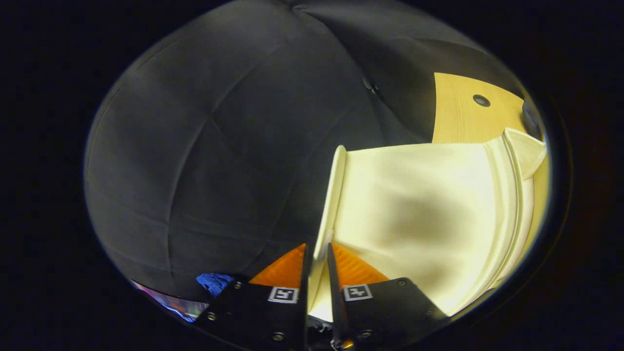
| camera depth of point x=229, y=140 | 14 inches |
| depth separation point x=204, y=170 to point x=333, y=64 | 3 inches |
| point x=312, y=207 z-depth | 26 inches |
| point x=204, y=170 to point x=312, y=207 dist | 17 inches |
